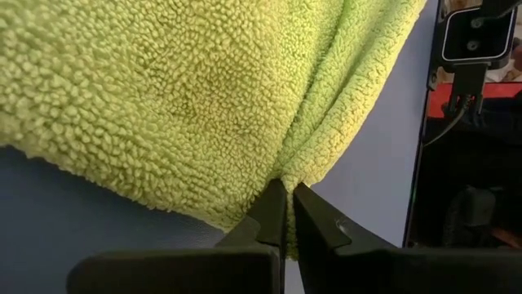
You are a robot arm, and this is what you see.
Getting the TCP in line with the towel at (185, 99) takes 36 millimeters left and 41 millimeters up.
In camera coordinates, the towel at (185, 99) has a depth of 87 millimeters.
